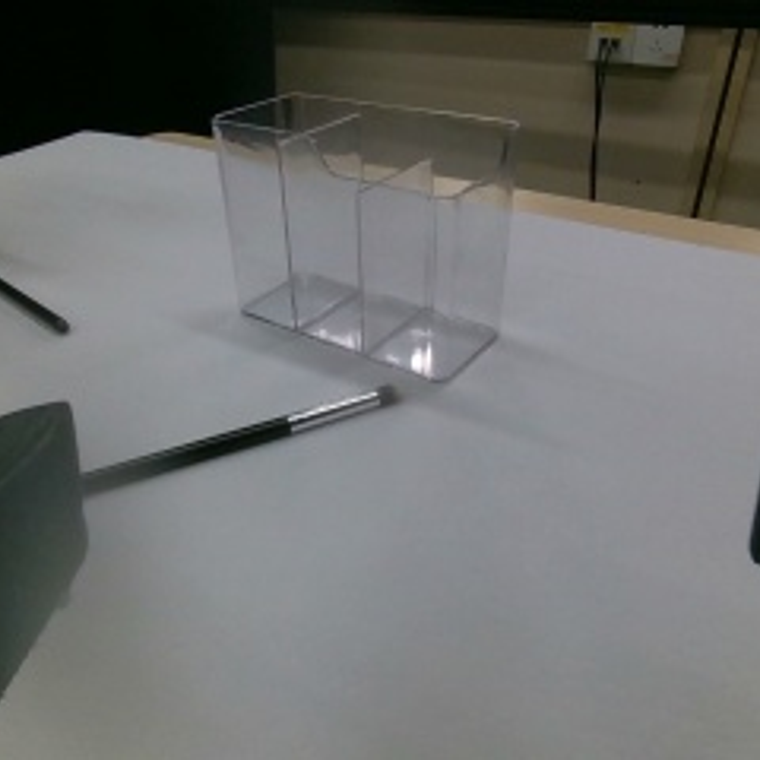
Input: I want to know how far the organizer at (x=375, y=299) is from the camera. (in cm)
Output: 30.0
Input: I want to know how far the wall socket at (x=647, y=42) is from the camera. (in cm)
Output: 129.2
Input: I want to know how far the silver ferrule at (x=365, y=403) is from the camera. (in cm)
Output: 28.9
Input: What's the organizer at (x=375, y=299)'s width? (in cm)
Output: 13.0
